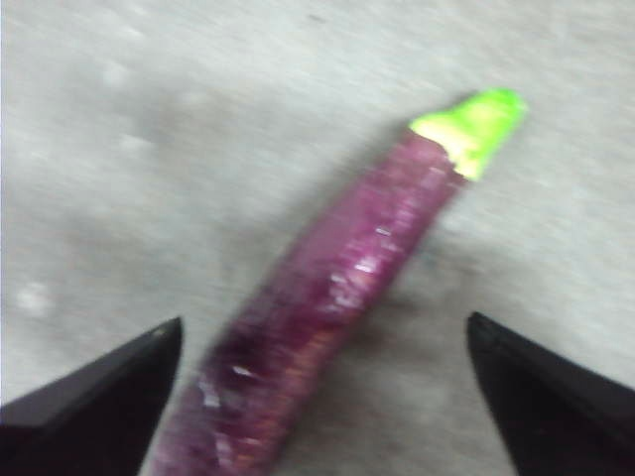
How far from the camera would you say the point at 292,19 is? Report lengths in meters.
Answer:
Roughly 0.181 m from the viewpoint.
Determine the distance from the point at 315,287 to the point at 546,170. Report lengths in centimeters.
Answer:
Roughly 8.6 cm in a straight line.
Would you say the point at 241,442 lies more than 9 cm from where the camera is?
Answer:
Yes
